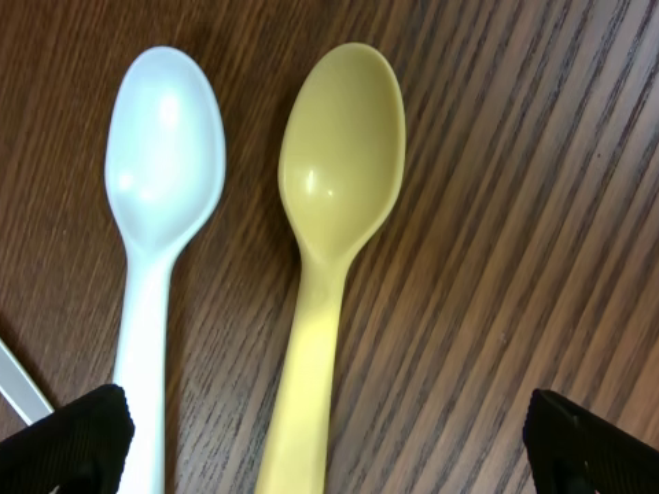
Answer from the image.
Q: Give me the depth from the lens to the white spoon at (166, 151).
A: 11.9 centimeters.
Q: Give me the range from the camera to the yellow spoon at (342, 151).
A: 11.8 centimeters.
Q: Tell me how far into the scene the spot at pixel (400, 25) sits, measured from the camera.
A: 12.2 centimeters.
